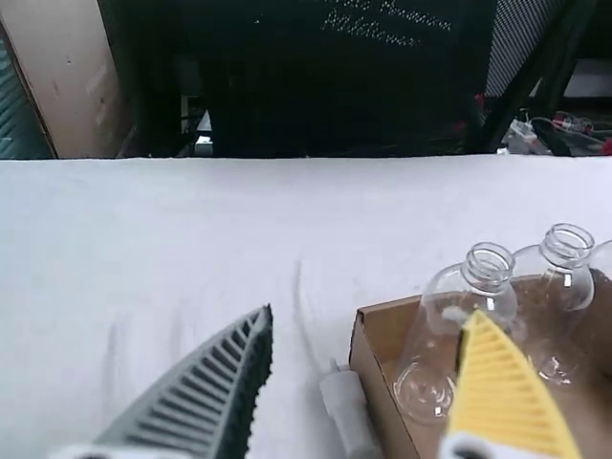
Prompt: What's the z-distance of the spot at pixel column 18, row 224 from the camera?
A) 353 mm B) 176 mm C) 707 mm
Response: A) 353 mm

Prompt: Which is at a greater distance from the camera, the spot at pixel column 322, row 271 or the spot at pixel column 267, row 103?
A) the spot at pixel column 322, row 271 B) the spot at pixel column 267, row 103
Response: B) the spot at pixel column 267, row 103

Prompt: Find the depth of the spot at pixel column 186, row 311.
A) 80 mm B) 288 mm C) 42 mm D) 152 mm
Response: B) 288 mm

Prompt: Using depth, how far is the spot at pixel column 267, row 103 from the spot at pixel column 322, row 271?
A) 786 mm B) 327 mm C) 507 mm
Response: B) 327 mm

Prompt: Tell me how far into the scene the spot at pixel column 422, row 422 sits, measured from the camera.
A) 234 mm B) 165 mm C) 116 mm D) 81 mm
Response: A) 234 mm

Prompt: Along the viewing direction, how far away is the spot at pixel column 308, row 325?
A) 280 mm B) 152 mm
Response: A) 280 mm

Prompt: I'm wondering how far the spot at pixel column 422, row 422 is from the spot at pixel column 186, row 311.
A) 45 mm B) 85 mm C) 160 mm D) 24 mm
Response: C) 160 mm

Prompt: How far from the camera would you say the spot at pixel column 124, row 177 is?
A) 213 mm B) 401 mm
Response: B) 401 mm

